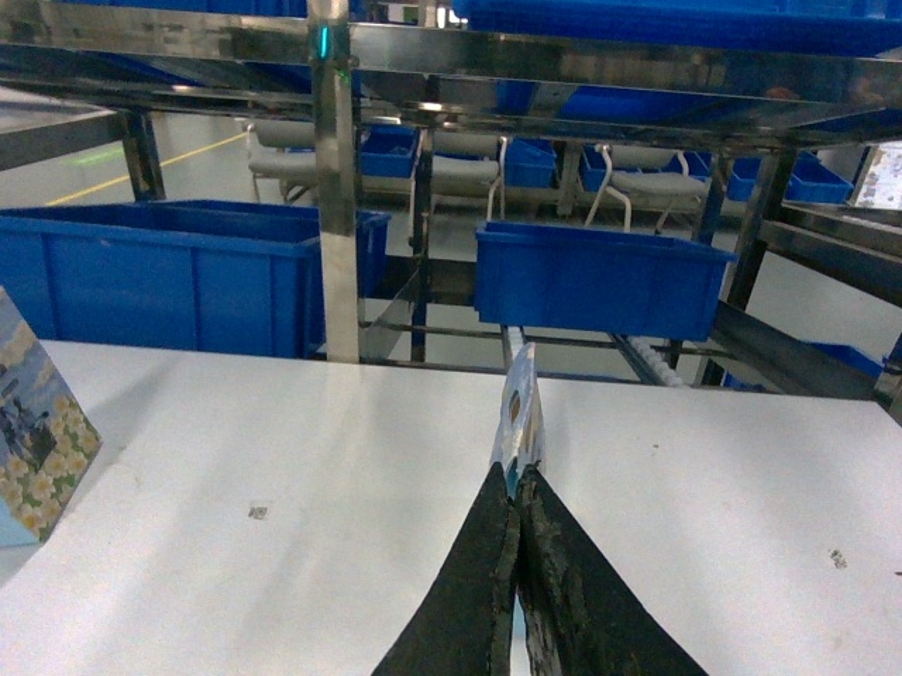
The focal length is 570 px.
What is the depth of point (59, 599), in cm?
37.7
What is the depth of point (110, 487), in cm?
46.6
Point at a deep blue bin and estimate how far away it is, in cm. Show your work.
Position in the image: (543, 275)
Opposite edges: (476, 270), (718, 291)
Span in the image = √((718 - 476)² + (291 - 270)²) = 243 px
Actual span ≈ 44.9 cm
Depth = focal length · actual span / span in the image = 570 · 44.9 / 243 = 105.3 cm
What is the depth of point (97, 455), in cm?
49.7
